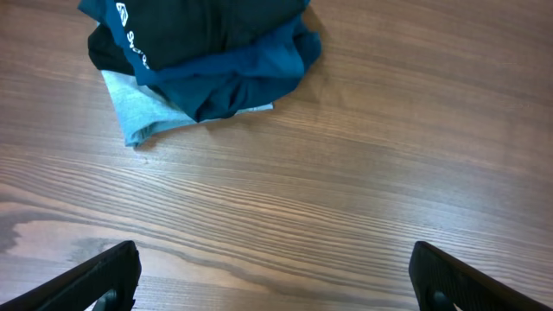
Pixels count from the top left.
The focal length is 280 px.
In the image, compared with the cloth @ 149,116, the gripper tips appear lower.
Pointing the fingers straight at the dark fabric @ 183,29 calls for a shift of 10.2 centimeters to the left and 6.2 centimeters up.
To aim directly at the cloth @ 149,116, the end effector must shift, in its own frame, down.
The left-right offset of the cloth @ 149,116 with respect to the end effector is 18.2 centimeters to the left.
